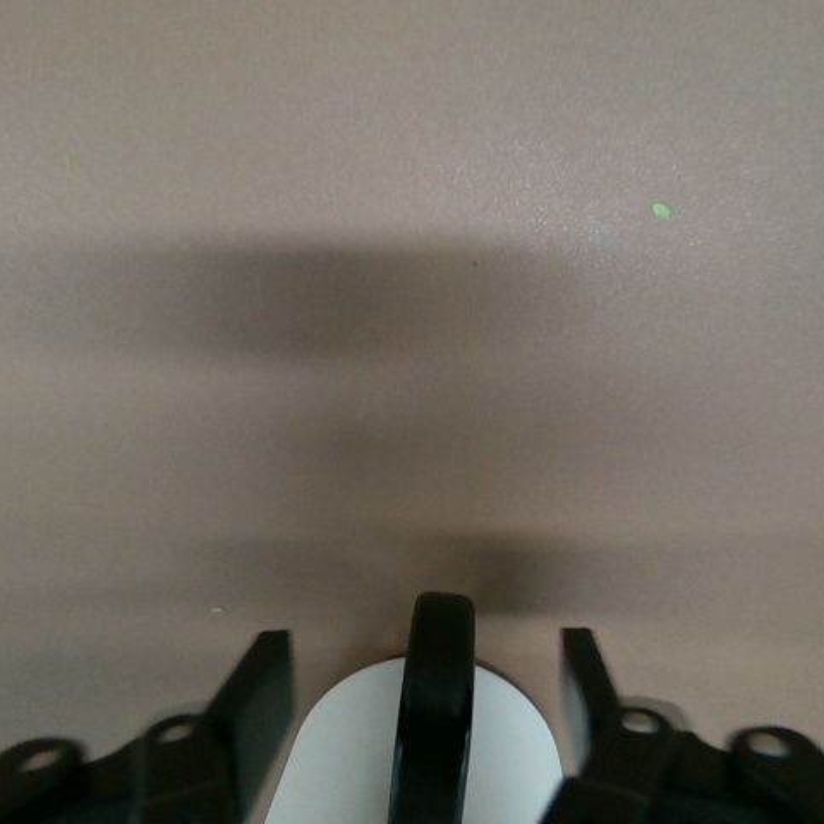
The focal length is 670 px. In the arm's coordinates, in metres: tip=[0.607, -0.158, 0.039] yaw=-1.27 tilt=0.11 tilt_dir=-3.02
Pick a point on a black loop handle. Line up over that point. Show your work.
Black loop handle: pixel (436, 702)
Where the gripper would land: (425, 656)
Error right in the image ≈ 0.003 m
Error up in the image ≈ -0.004 m
Image right, in the arm's axes = (cos(yaw), sin(yaw)) = (cos(-1.27), sin(-1.27)) = (0.296, -0.955)
Image up, in the arm's axes = (-sin(yaw), cos(yaw)) = (0.955, 0.296)
Move = error right · image right + error up · image up = 0.003 · (0.296, -0.955) + (-0.004) · (0.955, 0.296) = (-0.003, -0.004) m
Goal = tip + move = (0.607, -0.158) + (-0.003, -0.004) = (0.604, -0.162) m
Distance to move = √((-0.003)² + (-0.004)²) = 0.005 m
Lined up already (within 0.02 m)? 0.005 < 0.02, so yes
